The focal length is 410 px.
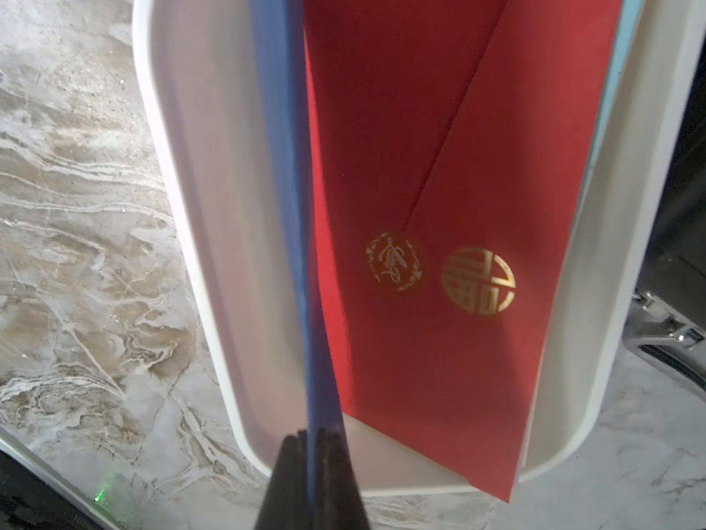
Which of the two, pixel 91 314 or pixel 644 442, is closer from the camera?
pixel 91 314

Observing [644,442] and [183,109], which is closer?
[183,109]

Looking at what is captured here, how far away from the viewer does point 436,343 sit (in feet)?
0.558

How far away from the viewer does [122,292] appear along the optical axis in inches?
8.90

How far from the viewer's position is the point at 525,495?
0.342 meters

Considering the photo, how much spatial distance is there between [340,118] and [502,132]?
0.051 m

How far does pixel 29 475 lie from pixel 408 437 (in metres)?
0.297

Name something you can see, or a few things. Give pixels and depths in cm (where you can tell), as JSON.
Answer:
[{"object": "navy envelope", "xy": [275, 116]}, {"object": "light blue envelope", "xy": [627, 26], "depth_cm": 10.4}, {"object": "white storage box", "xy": [181, 146], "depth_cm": 13.1}, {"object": "red envelope", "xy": [450, 146], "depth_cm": 13.0}]

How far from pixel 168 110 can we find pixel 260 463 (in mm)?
157

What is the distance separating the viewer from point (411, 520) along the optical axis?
13.84 inches

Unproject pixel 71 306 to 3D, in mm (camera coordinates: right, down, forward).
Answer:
(-167, 23, 229)

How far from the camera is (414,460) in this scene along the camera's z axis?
8.40 inches

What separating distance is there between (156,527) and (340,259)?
0.315 meters

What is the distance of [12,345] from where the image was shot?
0.793 feet

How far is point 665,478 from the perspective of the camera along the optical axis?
13.32 inches

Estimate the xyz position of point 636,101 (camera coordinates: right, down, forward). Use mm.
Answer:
(87, -48, 131)

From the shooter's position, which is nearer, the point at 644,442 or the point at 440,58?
the point at 440,58

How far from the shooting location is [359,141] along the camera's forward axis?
13.9 cm
